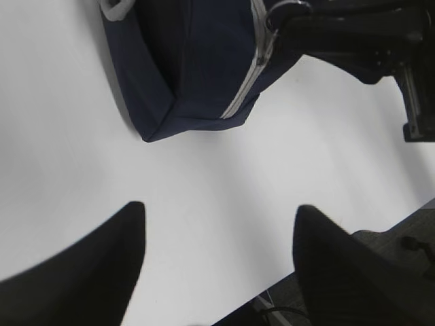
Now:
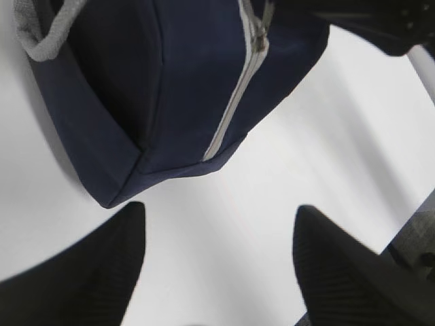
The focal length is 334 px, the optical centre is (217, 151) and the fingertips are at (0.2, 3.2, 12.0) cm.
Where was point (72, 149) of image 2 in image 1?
[128, 90]
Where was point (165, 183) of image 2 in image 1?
[195, 132]
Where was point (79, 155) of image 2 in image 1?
[133, 95]
